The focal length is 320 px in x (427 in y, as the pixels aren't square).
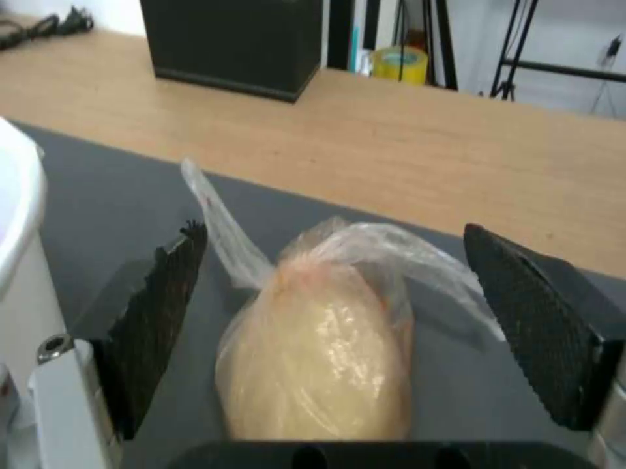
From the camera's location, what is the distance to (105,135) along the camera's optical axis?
0.307 m

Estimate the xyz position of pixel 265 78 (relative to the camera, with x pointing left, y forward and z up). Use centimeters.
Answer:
(6.0, 37.2, 13.8)

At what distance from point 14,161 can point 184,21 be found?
0.303 metres

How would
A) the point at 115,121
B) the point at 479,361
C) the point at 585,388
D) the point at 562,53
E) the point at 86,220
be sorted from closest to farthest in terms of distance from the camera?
the point at 585,388, the point at 479,361, the point at 86,220, the point at 115,121, the point at 562,53

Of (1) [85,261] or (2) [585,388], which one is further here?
(1) [85,261]

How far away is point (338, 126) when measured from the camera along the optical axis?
33.9 centimetres

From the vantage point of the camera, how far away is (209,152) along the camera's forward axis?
0.968 ft

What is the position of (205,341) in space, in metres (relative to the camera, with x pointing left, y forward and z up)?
(0.061, 0.176, -0.045)

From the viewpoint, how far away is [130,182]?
0.852 ft

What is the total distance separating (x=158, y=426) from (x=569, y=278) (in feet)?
0.552

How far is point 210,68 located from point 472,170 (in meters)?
0.306

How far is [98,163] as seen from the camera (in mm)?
274

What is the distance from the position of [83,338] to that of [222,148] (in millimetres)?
246

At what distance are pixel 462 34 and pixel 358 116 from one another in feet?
7.809

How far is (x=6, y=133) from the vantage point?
0.117 m

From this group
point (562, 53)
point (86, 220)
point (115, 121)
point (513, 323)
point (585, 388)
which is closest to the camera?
point (585, 388)

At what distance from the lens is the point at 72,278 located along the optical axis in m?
0.198

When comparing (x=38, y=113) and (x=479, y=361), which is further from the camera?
(x=38, y=113)

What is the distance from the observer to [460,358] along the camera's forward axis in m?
0.176

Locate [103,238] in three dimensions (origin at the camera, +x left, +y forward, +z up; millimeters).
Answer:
(149, 220, -2)

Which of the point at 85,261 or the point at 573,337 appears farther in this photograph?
the point at 85,261

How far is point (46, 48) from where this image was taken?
0.445 m
